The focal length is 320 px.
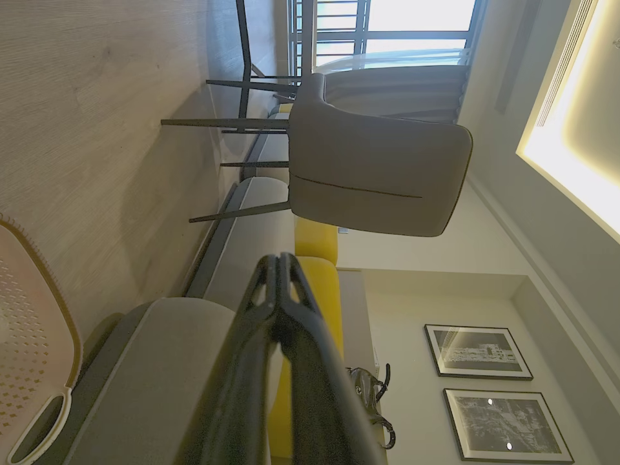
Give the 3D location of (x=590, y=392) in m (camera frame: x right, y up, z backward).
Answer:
(1.665, -0.952, -1.936)

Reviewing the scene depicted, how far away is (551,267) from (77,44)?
3274mm

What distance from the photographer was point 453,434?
1941 mm

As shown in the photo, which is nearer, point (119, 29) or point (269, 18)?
point (119, 29)

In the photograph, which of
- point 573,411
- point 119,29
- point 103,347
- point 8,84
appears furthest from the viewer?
point 573,411

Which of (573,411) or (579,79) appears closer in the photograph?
(573,411)

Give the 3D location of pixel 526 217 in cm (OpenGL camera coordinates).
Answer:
(196.0, 14.2, -297.4)

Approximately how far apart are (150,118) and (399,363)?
7.183 feet

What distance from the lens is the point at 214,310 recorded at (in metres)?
0.733

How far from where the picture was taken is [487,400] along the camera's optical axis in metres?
2.098

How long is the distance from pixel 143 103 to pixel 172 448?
838mm

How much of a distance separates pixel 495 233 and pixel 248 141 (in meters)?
2.424

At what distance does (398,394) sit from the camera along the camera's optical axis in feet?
6.869

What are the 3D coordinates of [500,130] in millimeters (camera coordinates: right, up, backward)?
(1920, 1033, -3249)

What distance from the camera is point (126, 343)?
0.629m

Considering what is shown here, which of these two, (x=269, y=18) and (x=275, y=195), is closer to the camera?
(x=275, y=195)

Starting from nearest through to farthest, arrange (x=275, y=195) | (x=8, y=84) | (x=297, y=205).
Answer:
(x=8, y=84)
(x=297, y=205)
(x=275, y=195)

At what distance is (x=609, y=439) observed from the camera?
1787mm

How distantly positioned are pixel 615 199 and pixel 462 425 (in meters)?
1.703

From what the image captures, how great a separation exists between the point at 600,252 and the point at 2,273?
3.001 meters

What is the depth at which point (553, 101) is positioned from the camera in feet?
8.126

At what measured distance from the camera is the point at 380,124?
2.974 feet

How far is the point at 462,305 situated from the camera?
2743mm
